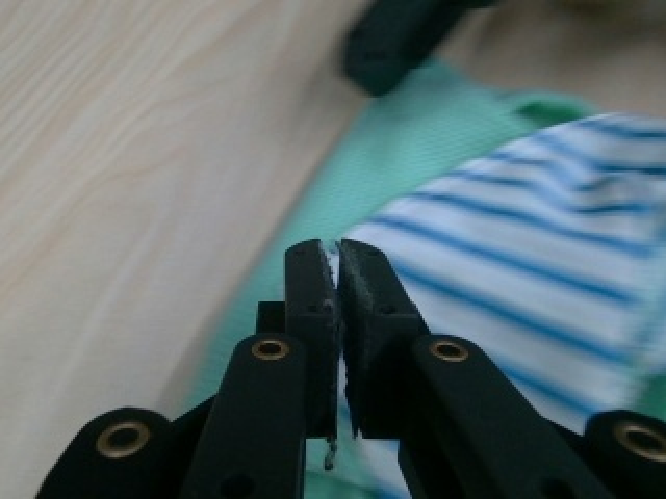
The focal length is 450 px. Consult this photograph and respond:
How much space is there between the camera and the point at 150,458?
0.170ft

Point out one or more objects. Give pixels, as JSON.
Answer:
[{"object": "striped cloth", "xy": [538, 258]}]

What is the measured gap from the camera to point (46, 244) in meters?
0.15

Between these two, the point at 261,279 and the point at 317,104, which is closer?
the point at 261,279

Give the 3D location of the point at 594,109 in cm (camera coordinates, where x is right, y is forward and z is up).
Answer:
(11.1, 20.3, 6.0)

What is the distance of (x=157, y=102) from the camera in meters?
0.18

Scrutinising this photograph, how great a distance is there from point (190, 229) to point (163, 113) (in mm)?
55

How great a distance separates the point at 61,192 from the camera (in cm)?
15.6

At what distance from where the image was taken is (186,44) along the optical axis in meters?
0.19

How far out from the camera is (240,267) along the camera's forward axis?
0.15 m

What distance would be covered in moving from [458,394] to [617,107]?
19.5cm

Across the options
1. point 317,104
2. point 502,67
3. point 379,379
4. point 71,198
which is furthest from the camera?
point 502,67

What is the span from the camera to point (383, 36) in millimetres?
135

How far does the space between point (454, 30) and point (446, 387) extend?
115mm

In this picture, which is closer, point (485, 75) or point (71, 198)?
point (71, 198)

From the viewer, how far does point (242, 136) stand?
0.18 metres

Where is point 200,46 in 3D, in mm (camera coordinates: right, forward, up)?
(-58, 193, 90)

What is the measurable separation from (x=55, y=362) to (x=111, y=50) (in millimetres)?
134
